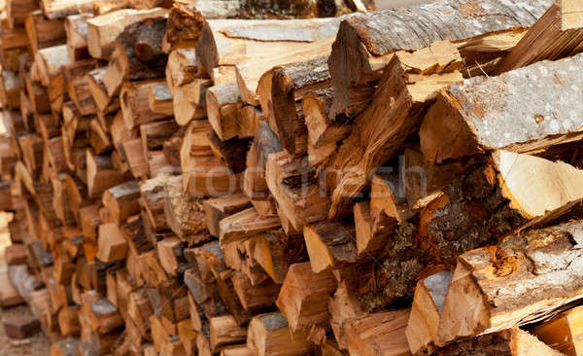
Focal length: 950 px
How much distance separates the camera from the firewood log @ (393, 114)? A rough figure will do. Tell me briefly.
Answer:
Somewhere near 116cm.
